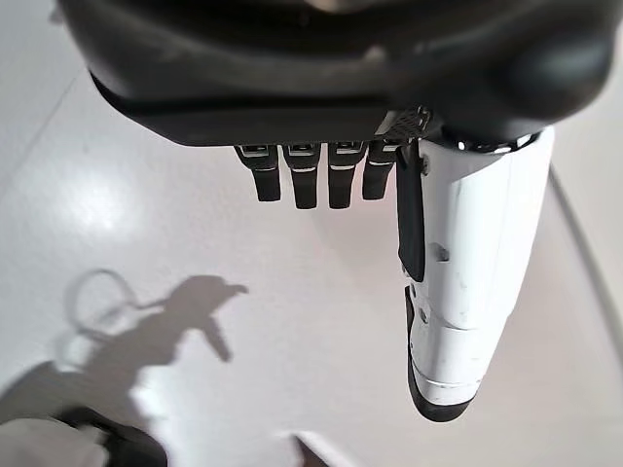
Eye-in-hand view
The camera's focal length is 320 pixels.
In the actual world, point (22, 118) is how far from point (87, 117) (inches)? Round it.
4
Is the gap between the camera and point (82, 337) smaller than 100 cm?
Yes
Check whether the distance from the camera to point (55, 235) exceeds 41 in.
No
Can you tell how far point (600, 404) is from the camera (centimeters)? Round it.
75
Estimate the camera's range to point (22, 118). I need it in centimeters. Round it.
52
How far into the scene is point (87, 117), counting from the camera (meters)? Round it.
0.55
